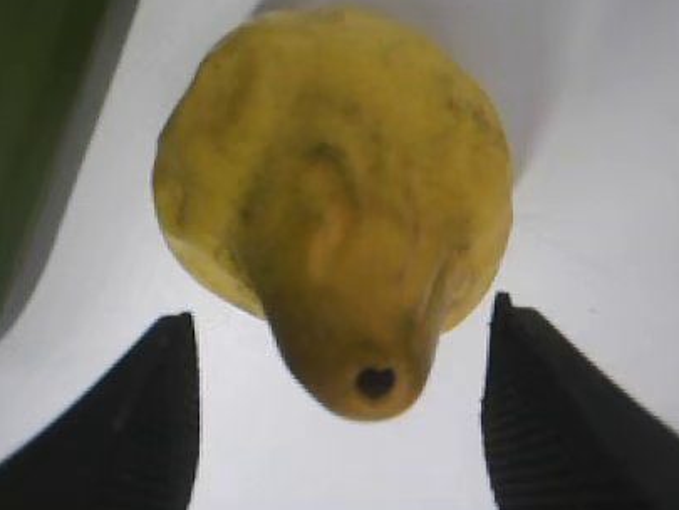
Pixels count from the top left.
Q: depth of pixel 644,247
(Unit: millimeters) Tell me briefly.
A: Maybe 205 mm.
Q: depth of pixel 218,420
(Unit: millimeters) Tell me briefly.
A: Maybe 226 mm.
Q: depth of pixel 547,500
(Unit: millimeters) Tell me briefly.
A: Maybe 95 mm.
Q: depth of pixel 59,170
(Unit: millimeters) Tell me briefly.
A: Maybe 210 mm.
